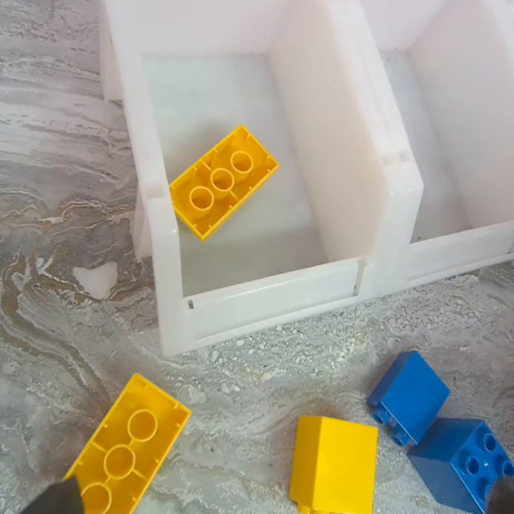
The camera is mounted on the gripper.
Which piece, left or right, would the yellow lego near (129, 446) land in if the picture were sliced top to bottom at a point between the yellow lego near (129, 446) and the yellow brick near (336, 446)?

Left

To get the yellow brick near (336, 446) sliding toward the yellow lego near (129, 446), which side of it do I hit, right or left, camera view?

Right

